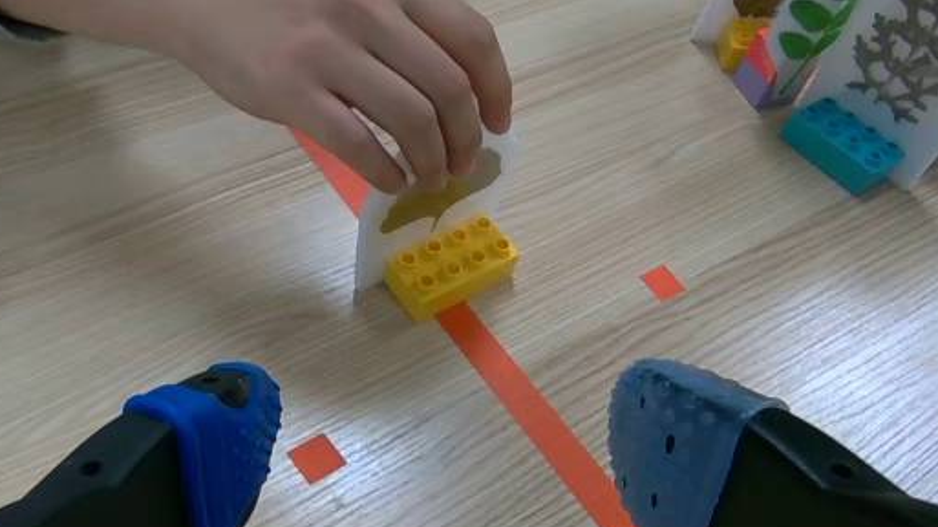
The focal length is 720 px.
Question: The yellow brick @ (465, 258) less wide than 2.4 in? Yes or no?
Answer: yes

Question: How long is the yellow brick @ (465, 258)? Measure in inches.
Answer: It's 2.6 in long.

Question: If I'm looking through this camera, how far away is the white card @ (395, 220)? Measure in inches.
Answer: The camera is 13.7 in from the white card @ (395, 220).

